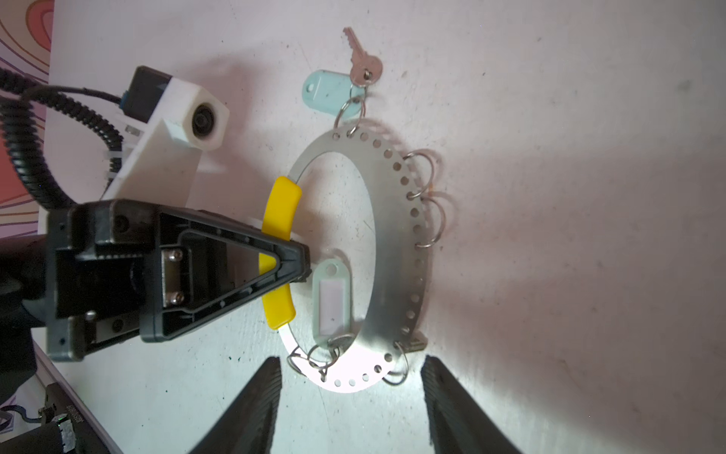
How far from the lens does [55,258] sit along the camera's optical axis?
0.110 metres

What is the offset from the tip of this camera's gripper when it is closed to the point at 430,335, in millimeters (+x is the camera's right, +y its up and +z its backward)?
(43, -2, -34)

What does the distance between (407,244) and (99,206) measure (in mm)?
144

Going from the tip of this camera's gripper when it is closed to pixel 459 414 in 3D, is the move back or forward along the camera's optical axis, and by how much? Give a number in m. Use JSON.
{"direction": "back", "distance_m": 0.029}

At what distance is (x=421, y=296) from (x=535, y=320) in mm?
48

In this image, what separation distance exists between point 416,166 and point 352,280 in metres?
0.070

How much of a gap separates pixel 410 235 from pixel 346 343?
0.069m

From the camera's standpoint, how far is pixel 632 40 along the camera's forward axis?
0.096m

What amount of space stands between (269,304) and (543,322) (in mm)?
132

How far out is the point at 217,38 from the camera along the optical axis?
0.716 feet

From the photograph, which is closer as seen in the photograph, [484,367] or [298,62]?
[484,367]

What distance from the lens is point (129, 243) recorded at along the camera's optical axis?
121 millimetres

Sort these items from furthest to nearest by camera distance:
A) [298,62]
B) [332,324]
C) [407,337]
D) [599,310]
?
[298,62] → [332,324] → [407,337] → [599,310]

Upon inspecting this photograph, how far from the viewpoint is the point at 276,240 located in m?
0.138

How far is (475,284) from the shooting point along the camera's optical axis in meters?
0.119

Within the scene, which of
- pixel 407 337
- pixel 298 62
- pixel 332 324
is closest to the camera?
pixel 407 337

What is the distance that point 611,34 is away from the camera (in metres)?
0.099

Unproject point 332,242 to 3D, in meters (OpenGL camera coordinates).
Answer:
(-0.010, -0.010, -0.158)

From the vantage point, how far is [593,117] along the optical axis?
0.329 ft

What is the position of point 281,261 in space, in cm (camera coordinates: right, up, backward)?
(-3.7, -1.8, -13.9)

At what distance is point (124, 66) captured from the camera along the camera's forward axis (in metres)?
0.306

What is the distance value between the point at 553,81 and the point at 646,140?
0.038 meters

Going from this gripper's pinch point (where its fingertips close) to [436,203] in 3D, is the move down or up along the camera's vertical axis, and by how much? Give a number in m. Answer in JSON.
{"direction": "up", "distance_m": 0.061}

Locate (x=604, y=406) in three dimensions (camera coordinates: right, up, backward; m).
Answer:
(0.098, -0.064, -0.097)

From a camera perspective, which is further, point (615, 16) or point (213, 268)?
point (213, 268)

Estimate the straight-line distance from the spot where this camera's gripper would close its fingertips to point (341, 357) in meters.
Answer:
0.057

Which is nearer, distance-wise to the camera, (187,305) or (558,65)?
(558,65)
